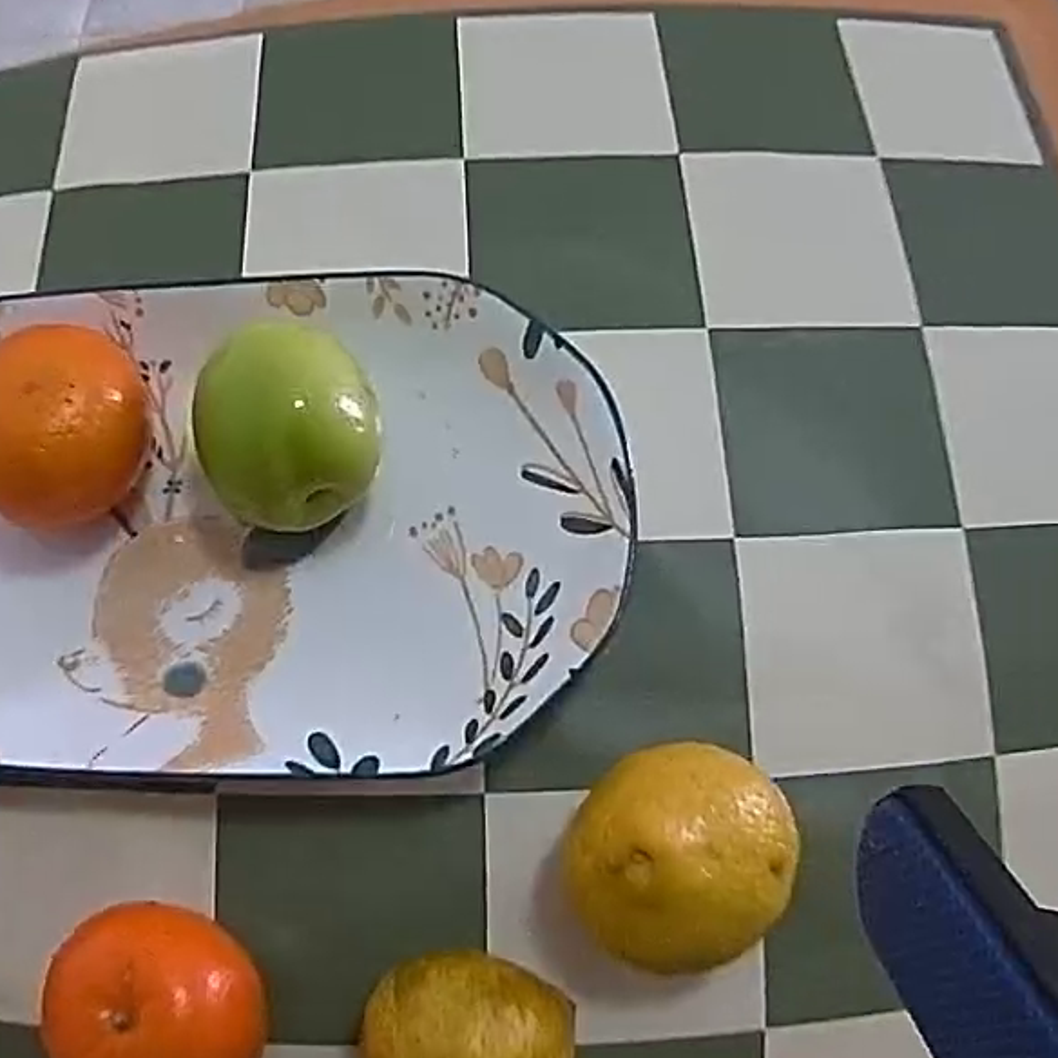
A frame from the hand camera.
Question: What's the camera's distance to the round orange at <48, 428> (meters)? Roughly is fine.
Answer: Approximately 0.31 m.

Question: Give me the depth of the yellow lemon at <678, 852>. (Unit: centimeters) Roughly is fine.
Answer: 25 cm, roughly.

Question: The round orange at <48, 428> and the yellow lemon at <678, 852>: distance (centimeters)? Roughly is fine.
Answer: Best guess: 21 cm.

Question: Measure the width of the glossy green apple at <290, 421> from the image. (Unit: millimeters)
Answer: Something like 55 mm.

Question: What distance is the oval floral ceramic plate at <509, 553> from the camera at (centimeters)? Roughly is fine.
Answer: Roughly 34 cm from the viewpoint.

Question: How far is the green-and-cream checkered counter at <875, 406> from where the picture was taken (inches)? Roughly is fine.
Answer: 14 in or so.

